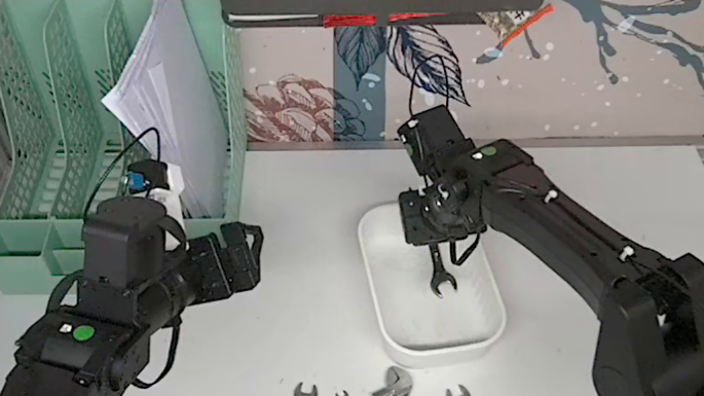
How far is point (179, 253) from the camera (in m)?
0.71
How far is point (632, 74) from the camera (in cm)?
120.6
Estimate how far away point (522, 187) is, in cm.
69.8
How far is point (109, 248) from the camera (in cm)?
58.9
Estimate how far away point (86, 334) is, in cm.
57.0
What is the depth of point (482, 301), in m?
1.03
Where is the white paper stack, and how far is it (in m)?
(172, 85), 0.956 m
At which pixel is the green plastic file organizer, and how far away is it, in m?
(54, 61), 1.043 m
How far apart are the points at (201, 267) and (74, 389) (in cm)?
20.3
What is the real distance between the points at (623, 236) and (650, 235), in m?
0.51
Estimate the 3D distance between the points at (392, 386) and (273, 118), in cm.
51.3
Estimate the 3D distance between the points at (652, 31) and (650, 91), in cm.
11.0
